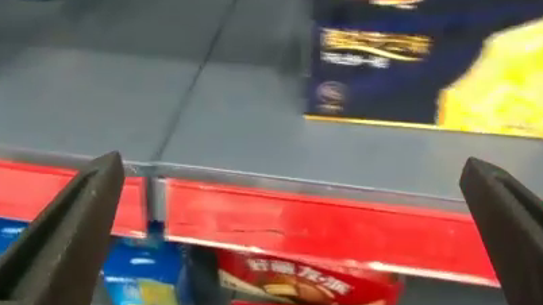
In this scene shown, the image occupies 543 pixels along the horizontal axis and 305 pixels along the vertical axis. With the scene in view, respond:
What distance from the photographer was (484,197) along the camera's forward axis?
0.112 m

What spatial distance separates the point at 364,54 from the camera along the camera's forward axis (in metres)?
0.255

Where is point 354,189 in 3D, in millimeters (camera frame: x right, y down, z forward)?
(46, 21, 248)

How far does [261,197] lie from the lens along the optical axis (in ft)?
0.808

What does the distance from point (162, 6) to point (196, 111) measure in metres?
0.166

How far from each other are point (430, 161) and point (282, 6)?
220mm

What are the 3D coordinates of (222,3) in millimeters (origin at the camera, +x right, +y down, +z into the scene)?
(-46, -138, 419)

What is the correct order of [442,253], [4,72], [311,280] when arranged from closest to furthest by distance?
[442,253] → [4,72] → [311,280]

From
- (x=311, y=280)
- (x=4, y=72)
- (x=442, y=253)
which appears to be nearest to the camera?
(x=442, y=253)

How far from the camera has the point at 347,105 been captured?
28.0cm

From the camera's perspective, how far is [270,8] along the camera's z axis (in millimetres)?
410

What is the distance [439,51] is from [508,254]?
6.84 inches

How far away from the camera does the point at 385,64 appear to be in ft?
0.844

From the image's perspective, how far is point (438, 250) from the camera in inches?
9.63

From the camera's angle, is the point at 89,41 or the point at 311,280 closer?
the point at 89,41

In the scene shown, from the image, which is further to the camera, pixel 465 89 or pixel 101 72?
pixel 101 72

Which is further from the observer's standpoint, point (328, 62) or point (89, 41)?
point (89, 41)

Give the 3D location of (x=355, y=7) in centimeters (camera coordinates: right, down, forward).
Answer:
(4.4, -7.6, 23.9)

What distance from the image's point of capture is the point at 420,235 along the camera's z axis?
0.796 ft

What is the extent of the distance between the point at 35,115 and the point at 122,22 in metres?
0.137

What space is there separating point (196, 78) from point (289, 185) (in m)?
0.127

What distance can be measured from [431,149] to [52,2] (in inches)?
14.57

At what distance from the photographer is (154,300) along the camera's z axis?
52.6 centimetres
